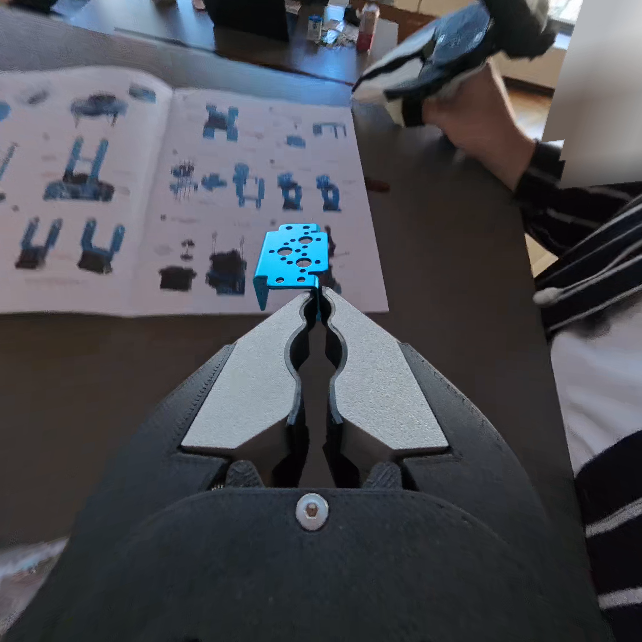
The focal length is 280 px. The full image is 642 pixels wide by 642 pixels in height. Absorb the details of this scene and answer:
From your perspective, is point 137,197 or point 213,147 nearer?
point 137,197

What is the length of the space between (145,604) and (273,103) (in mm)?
424

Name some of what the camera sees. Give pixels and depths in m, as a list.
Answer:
- dark striped sleeve (579, 214): 0.306 m
- dark grey-brown tabletop (449, 272): 0.270 m
- open white instruction booklet (167, 186): 0.262 m
- bright blue anodised metal bracket (293, 258): 0.143 m

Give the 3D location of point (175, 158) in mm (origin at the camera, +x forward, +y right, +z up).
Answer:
(277, -144, 162)

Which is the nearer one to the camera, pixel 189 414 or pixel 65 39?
pixel 189 414

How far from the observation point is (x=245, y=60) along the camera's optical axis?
1034mm

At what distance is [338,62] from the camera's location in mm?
1109

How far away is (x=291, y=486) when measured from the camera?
184mm

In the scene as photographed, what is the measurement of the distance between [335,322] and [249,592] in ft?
0.254

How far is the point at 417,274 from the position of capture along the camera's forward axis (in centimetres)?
26.4

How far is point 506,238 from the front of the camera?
0.298 metres

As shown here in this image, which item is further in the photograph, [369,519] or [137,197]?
[137,197]

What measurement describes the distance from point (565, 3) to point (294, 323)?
3.786 metres

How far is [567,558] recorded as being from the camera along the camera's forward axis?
0.616 feet

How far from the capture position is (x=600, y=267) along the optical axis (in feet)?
0.755

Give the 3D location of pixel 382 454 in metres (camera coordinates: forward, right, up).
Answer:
(0.065, 0.014, -0.031)

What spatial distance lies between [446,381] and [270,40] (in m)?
1.553

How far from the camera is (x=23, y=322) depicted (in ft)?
0.660
